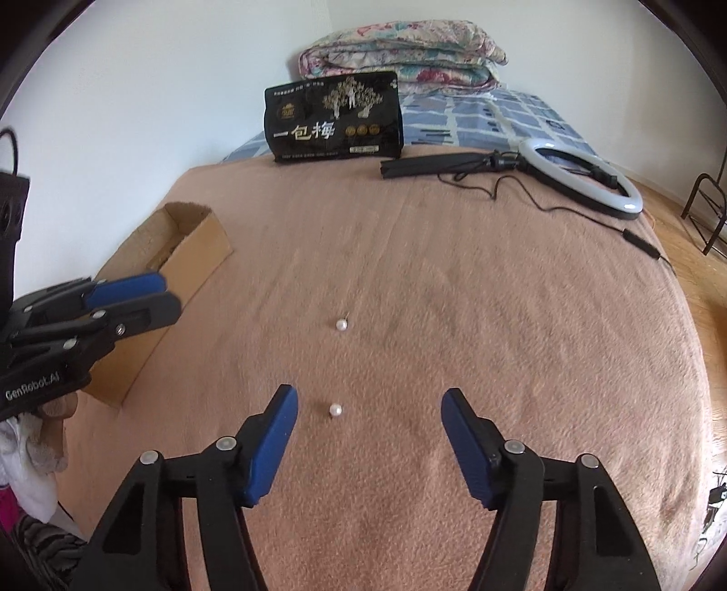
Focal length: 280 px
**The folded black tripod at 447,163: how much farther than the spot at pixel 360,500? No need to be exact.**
Approximately 19 centimeters.

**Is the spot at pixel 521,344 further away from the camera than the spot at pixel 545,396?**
Yes.

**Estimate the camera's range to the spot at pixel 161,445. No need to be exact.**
Approximately 18 centimeters.

